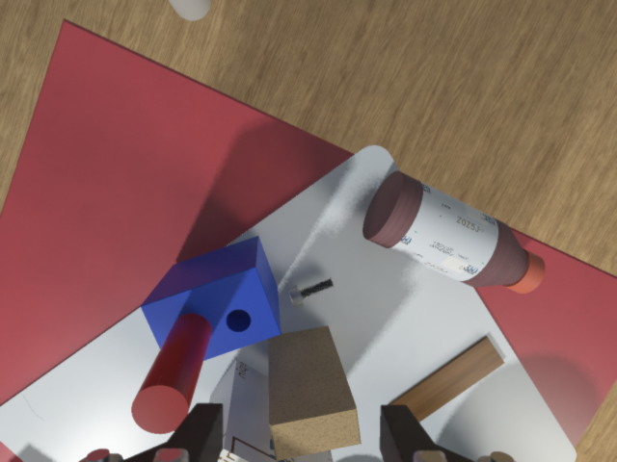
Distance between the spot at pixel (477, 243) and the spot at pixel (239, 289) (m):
0.150
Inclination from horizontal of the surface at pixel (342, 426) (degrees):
0
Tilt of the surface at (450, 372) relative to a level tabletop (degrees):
0
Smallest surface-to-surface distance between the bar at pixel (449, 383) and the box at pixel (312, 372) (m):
0.068
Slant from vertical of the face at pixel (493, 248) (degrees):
77
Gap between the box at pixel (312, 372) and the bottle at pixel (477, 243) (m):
0.075
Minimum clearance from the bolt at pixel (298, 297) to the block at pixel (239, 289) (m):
0.007
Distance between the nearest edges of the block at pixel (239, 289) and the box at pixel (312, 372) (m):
0.035
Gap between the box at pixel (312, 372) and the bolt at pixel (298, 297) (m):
0.022
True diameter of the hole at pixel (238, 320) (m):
0.013
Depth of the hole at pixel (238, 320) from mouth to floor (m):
0.018
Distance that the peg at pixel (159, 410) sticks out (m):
0.066
